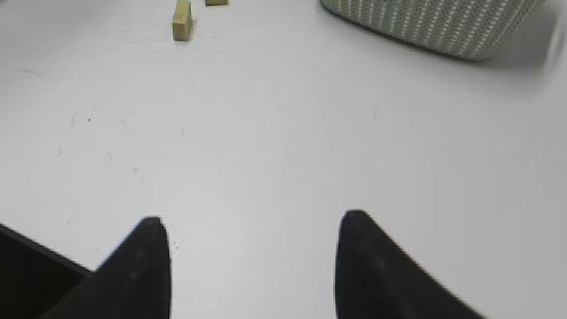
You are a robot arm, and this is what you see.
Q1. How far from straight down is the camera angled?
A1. Around 37 degrees.

